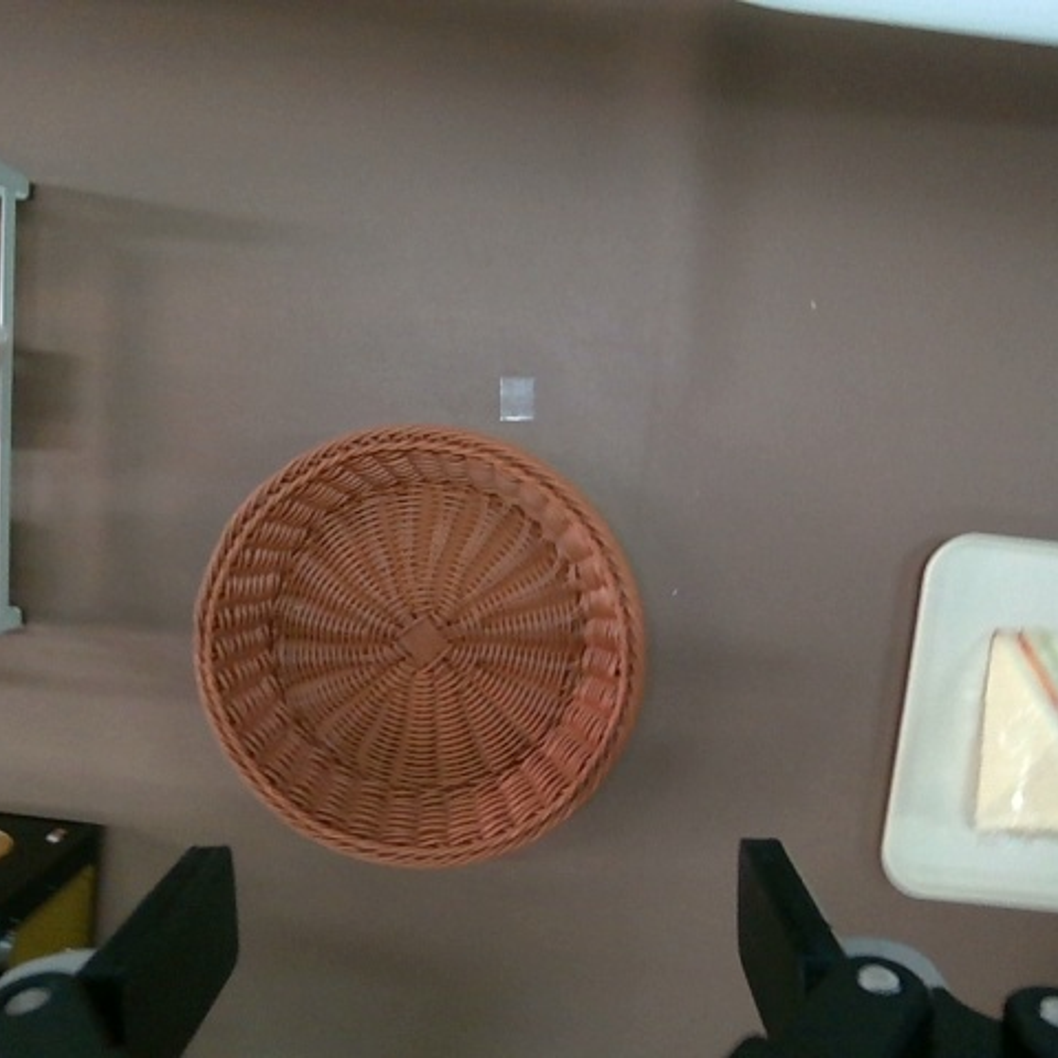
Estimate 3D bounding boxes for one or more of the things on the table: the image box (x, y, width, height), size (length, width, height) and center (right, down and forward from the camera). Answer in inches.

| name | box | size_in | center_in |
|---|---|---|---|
| round brown wicker basket | [196, 425, 448, 441] | [11.2, 11.1, 2.3] | [-2.8, 3.1, 23.1] |

